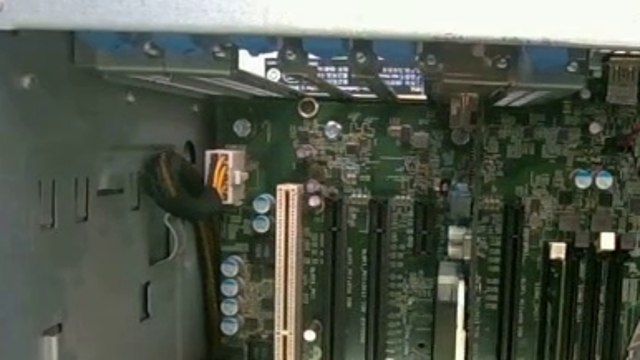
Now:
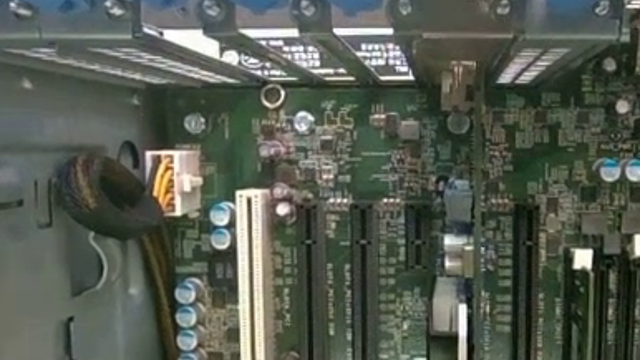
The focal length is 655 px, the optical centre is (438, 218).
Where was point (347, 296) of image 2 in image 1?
[363, 275]
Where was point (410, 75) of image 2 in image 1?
[422, 95]
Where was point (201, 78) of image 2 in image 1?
[254, 93]
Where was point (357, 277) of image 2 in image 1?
[372, 260]
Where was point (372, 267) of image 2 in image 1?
[385, 252]
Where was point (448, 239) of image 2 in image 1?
[451, 230]
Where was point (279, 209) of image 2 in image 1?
[311, 201]
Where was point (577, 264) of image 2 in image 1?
[553, 255]
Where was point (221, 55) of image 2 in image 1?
[281, 81]
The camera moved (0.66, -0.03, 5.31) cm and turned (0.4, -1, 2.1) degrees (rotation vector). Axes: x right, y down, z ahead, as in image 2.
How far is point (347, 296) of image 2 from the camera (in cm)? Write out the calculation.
In image 1: (363, 275)
Lens distortion: small
Without the rotation = (363, 275) rotated by (-0.4, 1, -2.1) degrees = (377, 282)
Parallax in x = 377 − 347 = 30 px
Pixels from centre = 377 − 438 = -61 px
Depth = (focal length × move right − pixels from centre × move ahead) ÷ parallax = (655 × 0.66 − (-61) × 5.31) ÷ 30 = (432.3 − (-323.91)) ÷ 30 = 756.21 ÷ 30 = 25.2 cm
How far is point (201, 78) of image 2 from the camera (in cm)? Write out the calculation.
In image 1: (254, 93)
Lens distortion: small
Without the rotation = (254, 93) rotated by (-0.4, 1, -2.1) degrees = (262, 105)
Parallax in x = 262 − 201 = 61 px
Pixels from centre = 262 − 438 = -176 px
Depth = (focal length × move right − pixels from centre × move ahead) ÷ parallax = (655 × 0.66 − (-176) × 5.31) ÷ 61 = (432.3 − (-934.56)) ÷ 61 = 1366.86 ÷ 61 = 22.4 cm
